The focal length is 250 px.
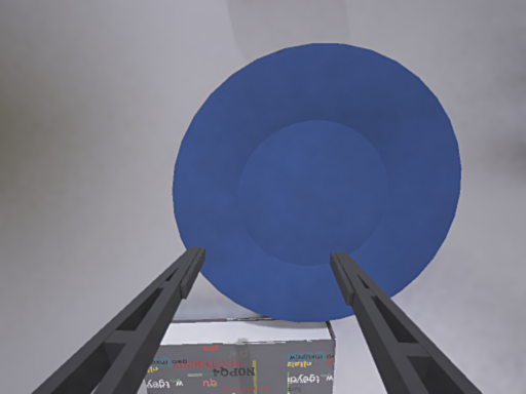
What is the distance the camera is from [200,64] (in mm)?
135

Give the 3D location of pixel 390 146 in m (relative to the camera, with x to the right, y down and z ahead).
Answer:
(0.071, -0.028, 0.141)

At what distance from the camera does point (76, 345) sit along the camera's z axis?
18.3cm

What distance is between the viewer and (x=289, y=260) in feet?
0.534

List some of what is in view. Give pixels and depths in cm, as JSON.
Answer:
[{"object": "plate", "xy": [316, 179], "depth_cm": 14.9}]

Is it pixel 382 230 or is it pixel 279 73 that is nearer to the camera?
pixel 279 73

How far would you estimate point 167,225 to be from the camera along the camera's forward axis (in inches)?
6.27

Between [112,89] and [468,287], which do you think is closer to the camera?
[112,89]

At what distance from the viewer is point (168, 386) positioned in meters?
0.167

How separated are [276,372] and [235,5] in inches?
8.50

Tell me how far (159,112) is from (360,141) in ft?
0.373

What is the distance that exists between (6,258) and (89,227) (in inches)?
2.40

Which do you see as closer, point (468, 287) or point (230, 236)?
point (230, 236)

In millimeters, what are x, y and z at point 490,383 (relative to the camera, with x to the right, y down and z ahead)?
(180, 149, 200)

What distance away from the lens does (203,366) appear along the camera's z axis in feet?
0.534

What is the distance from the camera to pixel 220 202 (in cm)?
14.7

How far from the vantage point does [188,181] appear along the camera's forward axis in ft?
0.453

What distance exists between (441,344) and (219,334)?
16.5 cm
